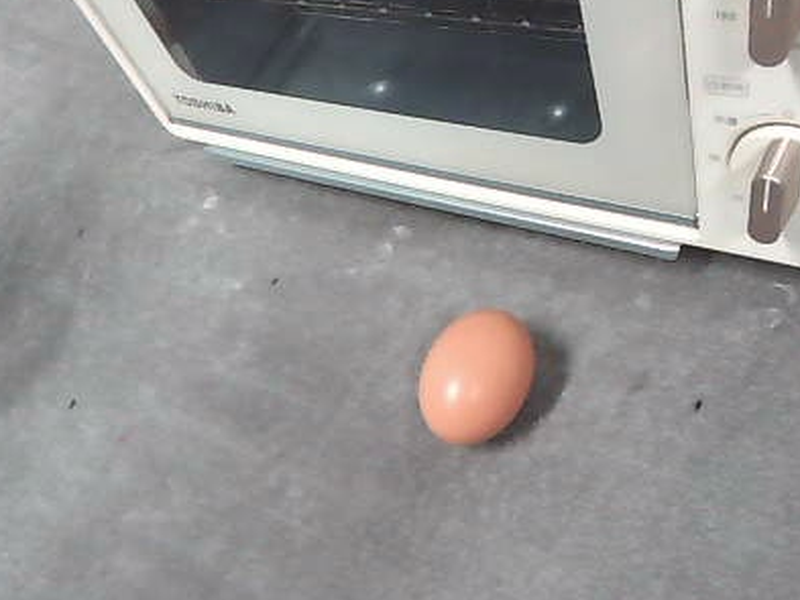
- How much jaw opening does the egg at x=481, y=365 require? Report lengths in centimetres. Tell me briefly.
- The egg at x=481, y=365 is roughly 4.2 centimetres across.
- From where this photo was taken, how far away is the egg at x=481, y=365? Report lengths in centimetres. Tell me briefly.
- From the lens, the egg at x=481, y=365 is about 35.2 centimetres away.
